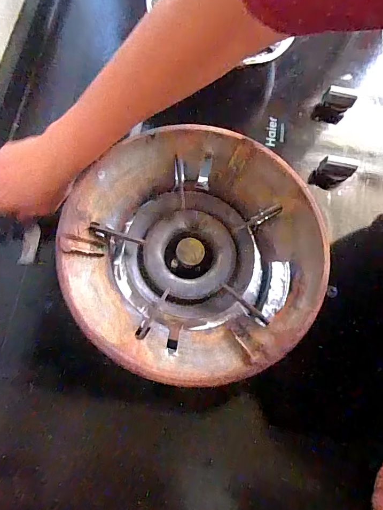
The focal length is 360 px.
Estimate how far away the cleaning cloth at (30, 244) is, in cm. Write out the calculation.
Edge pixels: (35, 222), (25, 265)
Real span: about 5.1 cm
Span in the image = sqrt((35 - 25)^2 + (265 - 222)^2) = 44 px
Depth = focal length * real span / span in the image = 360 * 5.1 / 44 = 41.7 cm
